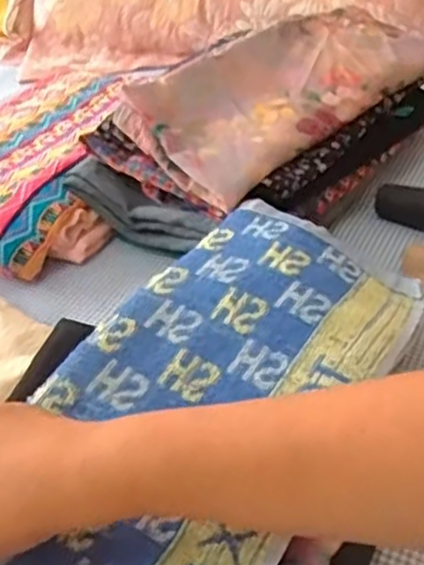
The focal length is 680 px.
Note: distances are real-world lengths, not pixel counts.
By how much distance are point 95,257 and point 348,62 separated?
0.31 metres

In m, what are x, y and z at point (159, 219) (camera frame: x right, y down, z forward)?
(-0.047, -0.058, 0.626)

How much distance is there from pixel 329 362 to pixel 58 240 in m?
0.31

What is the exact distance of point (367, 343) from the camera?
441mm

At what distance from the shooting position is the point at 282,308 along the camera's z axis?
456 mm

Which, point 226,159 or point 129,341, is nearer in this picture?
point 129,341

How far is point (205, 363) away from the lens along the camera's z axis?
17.11 inches

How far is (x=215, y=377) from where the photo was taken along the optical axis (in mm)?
430

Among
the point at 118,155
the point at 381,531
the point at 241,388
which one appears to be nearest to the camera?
the point at 381,531

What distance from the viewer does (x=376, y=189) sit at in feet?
2.12

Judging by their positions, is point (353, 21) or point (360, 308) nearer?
point (360, 308)

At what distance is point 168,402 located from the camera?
0.42m

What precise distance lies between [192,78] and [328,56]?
0.14 metres

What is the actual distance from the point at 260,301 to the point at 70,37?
74.3cm

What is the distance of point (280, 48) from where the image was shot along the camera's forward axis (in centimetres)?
67.1

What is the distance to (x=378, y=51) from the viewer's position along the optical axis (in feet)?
2.17

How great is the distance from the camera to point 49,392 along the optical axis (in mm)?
426

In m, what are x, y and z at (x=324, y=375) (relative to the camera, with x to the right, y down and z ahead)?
(0.071, 0.058, 0.422)

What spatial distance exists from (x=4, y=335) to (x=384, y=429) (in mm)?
377

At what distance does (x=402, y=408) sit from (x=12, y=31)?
3.332 ft

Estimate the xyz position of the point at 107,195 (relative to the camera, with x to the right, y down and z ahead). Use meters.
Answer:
(-0.098, -0.083, 0.648)

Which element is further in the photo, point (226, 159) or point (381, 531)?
point (226, 159)

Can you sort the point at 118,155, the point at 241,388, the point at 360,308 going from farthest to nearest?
the point at 118,155, the point at 360,308, the point at 241,388
